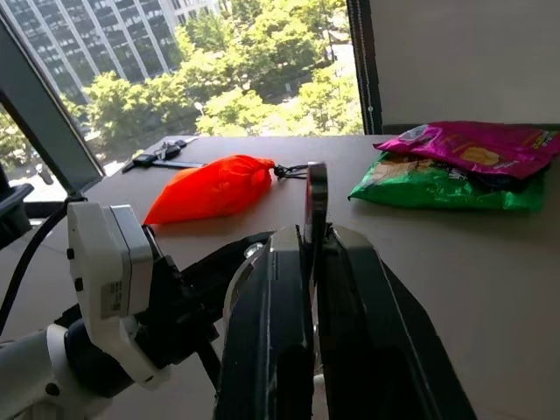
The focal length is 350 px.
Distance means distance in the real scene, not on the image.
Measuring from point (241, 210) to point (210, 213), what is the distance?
43mm

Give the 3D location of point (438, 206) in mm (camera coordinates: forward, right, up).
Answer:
(392, 177, 19)

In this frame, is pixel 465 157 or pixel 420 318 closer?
pixel 420 318

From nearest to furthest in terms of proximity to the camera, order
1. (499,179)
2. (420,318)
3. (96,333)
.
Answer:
(420,318) → (96,333) → (499,179)

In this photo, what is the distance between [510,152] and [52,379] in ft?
1.536

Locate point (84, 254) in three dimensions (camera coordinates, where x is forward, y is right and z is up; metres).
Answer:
(0.143, -0.080, -0.012)

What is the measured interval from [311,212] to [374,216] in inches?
14.06

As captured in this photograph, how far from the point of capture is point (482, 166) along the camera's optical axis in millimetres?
384

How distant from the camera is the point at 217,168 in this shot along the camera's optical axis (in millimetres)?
497

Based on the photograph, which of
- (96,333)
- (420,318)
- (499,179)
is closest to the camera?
(420,318)

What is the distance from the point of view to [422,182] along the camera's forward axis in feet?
1.311

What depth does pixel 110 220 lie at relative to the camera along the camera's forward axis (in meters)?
0.157

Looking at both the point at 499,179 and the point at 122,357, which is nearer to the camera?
the point at 122,357

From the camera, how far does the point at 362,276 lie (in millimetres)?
69

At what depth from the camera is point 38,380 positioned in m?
0.184

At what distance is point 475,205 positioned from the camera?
37.0cm

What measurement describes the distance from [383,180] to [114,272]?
1.145ft

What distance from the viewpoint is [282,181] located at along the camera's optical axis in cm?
54.1

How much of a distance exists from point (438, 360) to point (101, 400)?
21.1 cm

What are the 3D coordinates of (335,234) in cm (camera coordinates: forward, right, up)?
(8.4, 1.3, -0.3)

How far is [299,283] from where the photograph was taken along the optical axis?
68mm

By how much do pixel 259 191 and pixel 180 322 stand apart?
13.61 inches
